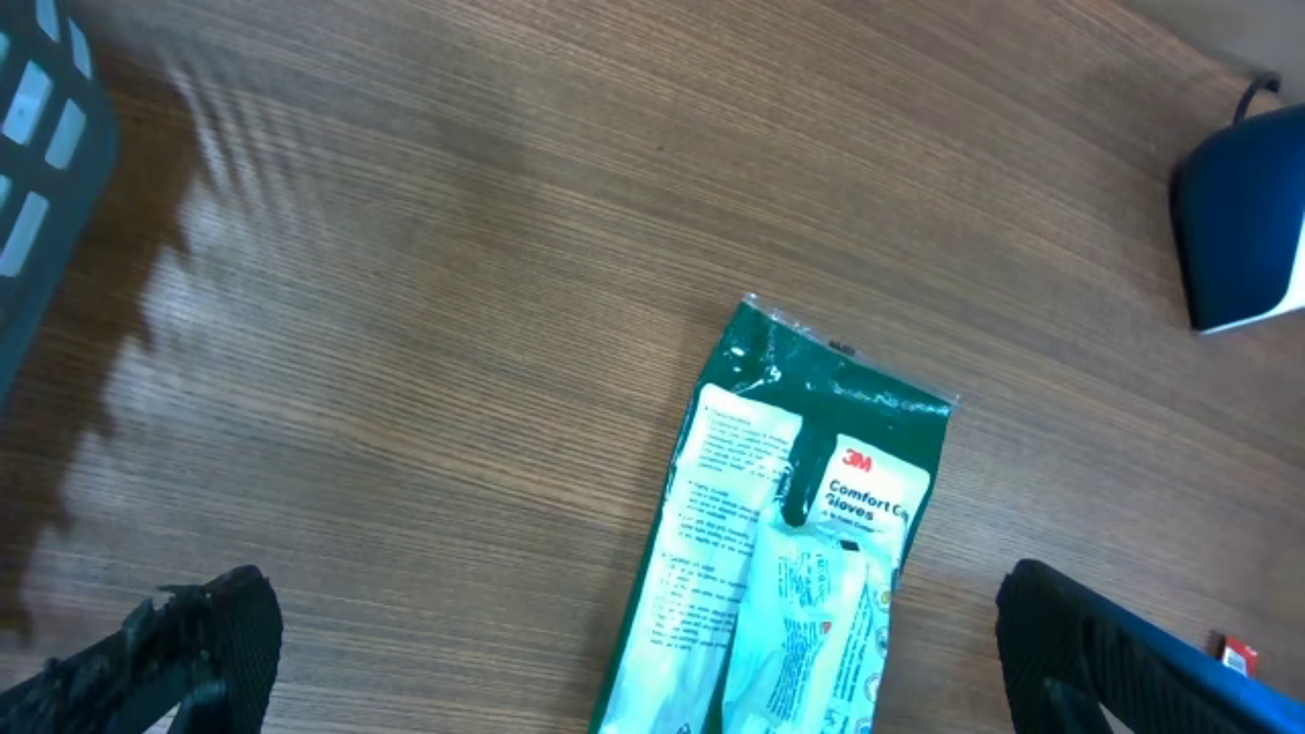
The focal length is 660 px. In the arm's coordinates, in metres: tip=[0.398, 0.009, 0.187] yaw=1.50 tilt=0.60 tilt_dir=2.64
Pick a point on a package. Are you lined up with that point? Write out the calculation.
Package: at (808, 445)
Where the gripper would land if it went straight down: (526, 481)
Offset right in the picture ≈ 0.129 m
Offset up in the picture ≈ 0.015 m
Picture right, in the arm's axes = (cos(yaw), sin(yaw)) = (cos(1.50), sin(1.50)) = (0.071, 0.997)
Picture up, in the arm's axes = (-sin(yaw), cos(yaw)) = (-0.997, 0.071)
Move = offset right * picture right + offset up * picture up = 0.129 * (0.071, 0.997) + 0.015 * (-0.997, 0.071) = (-0.006, 0.130) m
Goal = tip + move = (0.398, 0.009) + (-0.006, 0.130) = (0.392, 0.139) m
Length of the move = sqrt((-0.006)^2 + 0.130^2) = 0.130 m
Lined up (within 0.02 m)? 0.130 >= 0.02, so no
